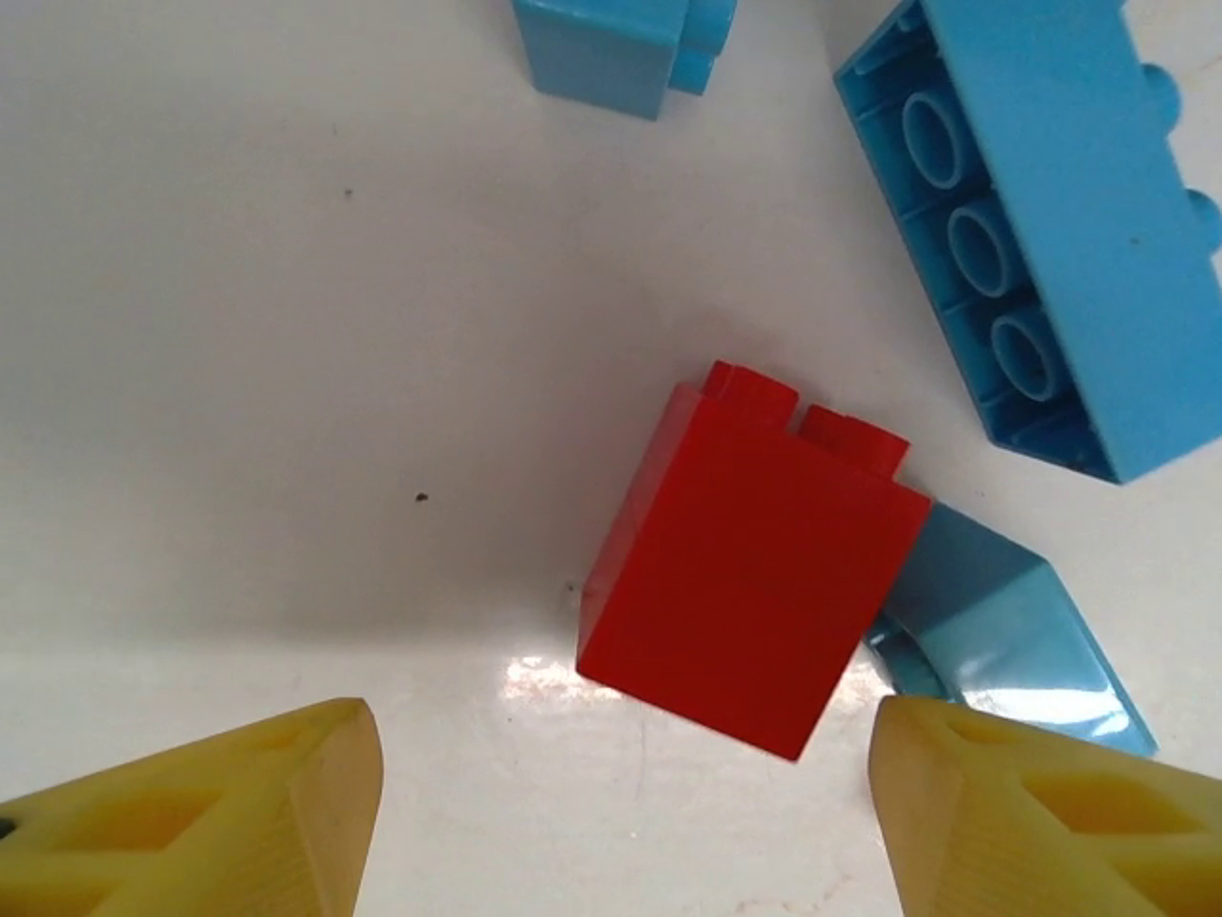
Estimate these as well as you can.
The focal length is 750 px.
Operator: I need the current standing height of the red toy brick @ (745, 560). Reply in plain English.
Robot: Its top is 1.2 inches up.
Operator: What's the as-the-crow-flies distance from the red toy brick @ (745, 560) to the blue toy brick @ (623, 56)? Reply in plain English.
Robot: About 2.4 inches.
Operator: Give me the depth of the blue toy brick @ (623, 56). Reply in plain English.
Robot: The camera is 3.5 inches from the blue toy brick @ (623, 56).
